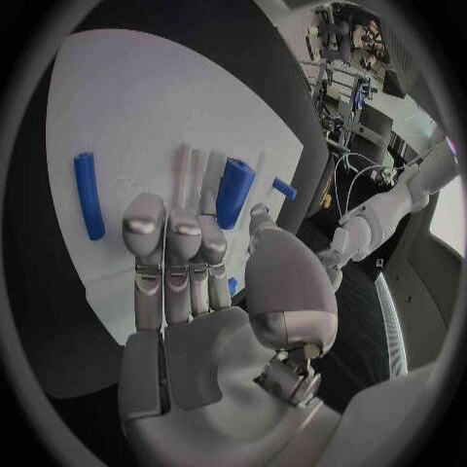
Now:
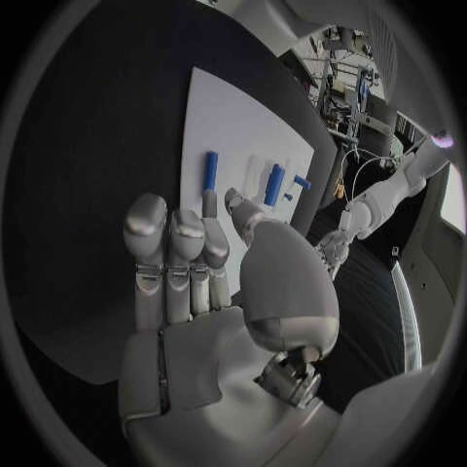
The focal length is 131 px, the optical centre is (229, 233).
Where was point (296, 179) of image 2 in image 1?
[277, 184]
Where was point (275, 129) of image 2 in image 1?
[240, 99]
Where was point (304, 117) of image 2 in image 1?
[291, 97]
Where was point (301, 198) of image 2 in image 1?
[282, 211]
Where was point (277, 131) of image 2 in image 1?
[244, 103]
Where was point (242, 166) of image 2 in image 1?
[168, 157]
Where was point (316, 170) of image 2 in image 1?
[305, 176]
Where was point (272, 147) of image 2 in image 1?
[234, 127]
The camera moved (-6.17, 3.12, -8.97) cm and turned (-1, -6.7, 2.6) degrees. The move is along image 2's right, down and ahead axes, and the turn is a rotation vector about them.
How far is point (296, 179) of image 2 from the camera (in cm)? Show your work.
Same point in image 1: (277, 184)
Lens distortion: too large to triangulate
Estimated depth ~ 29.3 cm
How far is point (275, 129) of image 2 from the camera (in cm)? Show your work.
Same point in image 1: (240, 99)
Lens distortion: too large to triangulate
Estimated depth ~ 19.4 cm
